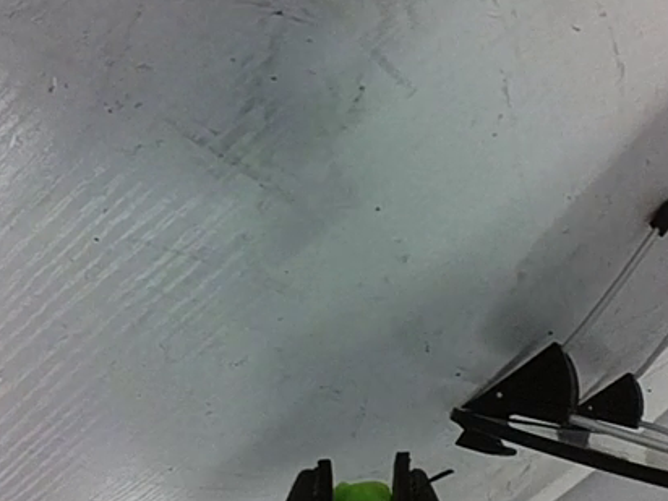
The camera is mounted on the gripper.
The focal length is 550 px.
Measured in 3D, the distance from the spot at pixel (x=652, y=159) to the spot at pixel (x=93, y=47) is 0.22 m.
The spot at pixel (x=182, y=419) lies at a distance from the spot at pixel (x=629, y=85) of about 0.20 m.
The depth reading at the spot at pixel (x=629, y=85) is 0.17 m.
